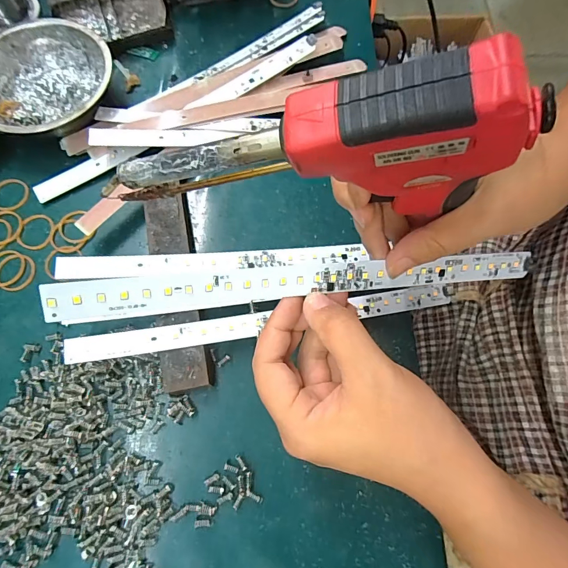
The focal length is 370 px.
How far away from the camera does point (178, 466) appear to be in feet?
0.817

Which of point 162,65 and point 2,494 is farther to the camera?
point 162,65

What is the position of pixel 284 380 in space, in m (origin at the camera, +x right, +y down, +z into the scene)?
(0.000, 0.051, 0.194)

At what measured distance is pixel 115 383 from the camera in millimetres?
261

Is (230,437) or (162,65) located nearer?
(230,437)

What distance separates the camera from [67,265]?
0.263 metres

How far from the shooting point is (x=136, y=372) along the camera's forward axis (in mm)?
265

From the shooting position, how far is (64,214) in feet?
1.035

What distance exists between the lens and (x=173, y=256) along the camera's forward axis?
28.2cm

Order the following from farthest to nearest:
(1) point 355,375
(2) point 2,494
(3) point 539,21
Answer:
(3) point 539,21 > (2) point 2,494 > (1) point 355,375

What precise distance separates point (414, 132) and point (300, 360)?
14.4cm

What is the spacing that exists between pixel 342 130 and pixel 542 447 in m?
0.263

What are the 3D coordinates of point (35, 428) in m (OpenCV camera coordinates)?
(-0.173, 0.101, 0.243)

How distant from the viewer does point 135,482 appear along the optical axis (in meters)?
0.240

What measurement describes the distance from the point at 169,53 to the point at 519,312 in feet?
1.325

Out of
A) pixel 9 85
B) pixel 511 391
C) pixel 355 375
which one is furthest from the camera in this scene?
pixel 9 85

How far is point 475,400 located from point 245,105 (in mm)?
314

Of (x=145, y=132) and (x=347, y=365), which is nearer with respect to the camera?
(x=347, y=365)

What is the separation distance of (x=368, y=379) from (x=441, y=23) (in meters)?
1.113

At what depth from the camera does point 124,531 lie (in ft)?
0.748

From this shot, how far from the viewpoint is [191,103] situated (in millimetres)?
337

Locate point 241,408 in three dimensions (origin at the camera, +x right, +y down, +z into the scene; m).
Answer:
(-0.032, 0.092, 0.267)

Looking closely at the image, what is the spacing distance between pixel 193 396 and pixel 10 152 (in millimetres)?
285
